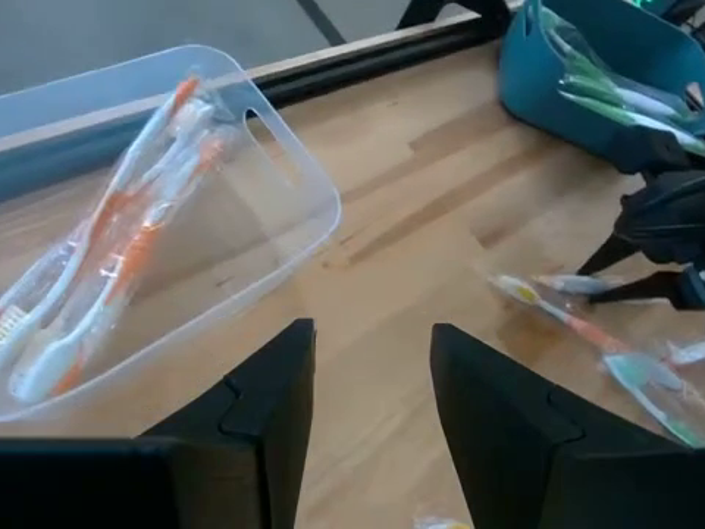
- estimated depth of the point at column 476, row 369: 3.2 in
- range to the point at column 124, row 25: 56.1 in
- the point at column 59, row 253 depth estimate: 9.4 in
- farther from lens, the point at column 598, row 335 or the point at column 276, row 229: the point at column 598, row 335
